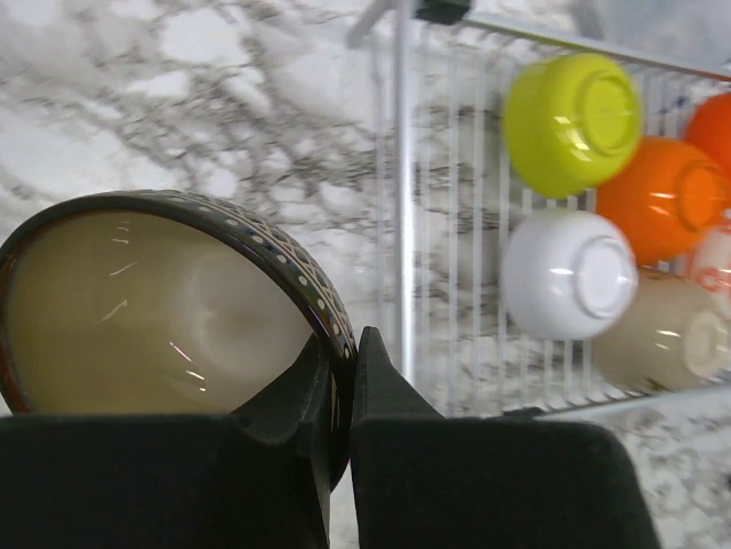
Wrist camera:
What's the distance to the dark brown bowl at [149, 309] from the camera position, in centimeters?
About 15.3 cm.
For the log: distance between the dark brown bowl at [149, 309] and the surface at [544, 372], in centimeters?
About 38.7 cm.
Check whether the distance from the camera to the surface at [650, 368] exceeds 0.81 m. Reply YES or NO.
NO.
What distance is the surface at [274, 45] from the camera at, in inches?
About 12.8 in.
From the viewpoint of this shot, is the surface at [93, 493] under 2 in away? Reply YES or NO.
YES.
